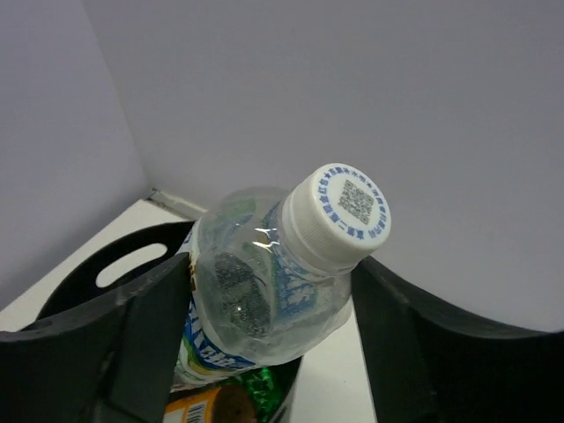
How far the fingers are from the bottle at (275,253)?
25mm.
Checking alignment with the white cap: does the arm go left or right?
Right.
